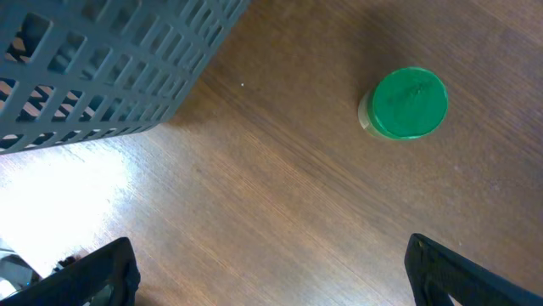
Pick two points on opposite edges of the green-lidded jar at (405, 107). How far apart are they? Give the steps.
Real size ≈ 6.4 cm
Opposite edges: (382, 81), (428, 133)
Apparent size = √((428 − 382)² + (133 − 81)²) = 69 px
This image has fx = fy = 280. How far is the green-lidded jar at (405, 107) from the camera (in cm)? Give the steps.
Depth = focal length × real size ÷ apparent size = 280 × 6.4 ÷ 69 = 26.0 cm
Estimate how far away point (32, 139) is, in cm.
17.9
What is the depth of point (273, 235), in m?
0.363
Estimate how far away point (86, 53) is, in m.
0.166
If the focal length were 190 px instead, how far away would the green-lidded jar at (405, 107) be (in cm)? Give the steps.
Depth = focal length × real size ÷ apparent size = 190 × 6.4 ÷ 69 = 17.6 cm
